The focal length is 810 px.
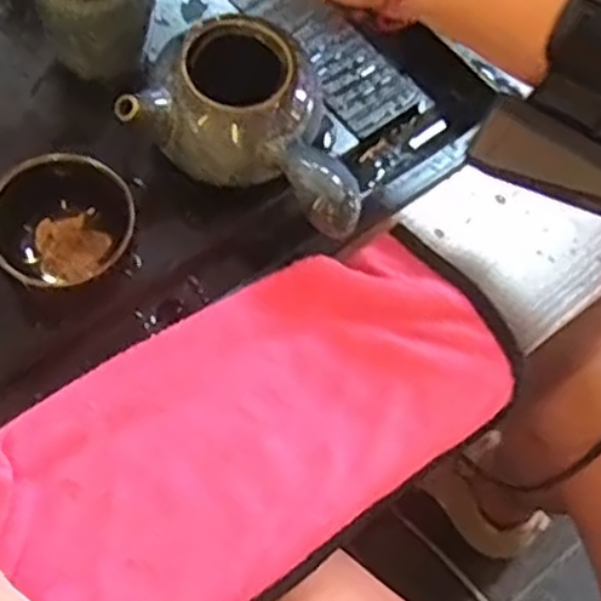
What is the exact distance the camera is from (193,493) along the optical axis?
377mm

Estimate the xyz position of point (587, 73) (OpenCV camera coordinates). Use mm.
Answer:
(114, -90, 346)

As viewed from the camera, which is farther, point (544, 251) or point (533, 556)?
point (533, 556)

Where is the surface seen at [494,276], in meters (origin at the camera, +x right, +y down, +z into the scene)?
(0.105, -0.012, 0.455)

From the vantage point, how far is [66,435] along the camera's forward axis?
0.376 m

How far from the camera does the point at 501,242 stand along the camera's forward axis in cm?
46.4

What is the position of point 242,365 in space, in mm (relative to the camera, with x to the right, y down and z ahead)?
(-29, 33, 406)

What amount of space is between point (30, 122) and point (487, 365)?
0.286m

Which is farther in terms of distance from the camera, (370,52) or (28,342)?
(370,52)

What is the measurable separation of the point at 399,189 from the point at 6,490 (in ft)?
0.874

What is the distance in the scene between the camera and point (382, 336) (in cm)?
42.3

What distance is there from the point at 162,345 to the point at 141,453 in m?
0.055

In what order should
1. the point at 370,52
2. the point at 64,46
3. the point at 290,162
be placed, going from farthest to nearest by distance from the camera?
the point at 370,52
the point at 64,46
the point at 290,162

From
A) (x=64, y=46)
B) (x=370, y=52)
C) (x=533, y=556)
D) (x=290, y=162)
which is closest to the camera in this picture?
(x=290, y=162)

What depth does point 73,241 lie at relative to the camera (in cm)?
43.0

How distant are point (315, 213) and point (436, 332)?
3.59 inches

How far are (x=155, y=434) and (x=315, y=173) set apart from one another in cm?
14.7

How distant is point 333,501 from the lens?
15.13 inches

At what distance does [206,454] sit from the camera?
1.265ft

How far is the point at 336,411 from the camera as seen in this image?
405 mm

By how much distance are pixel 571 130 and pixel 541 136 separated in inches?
0.46

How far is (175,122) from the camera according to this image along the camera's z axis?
1.380 ft

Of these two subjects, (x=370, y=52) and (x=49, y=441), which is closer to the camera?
(x=49, y=441)
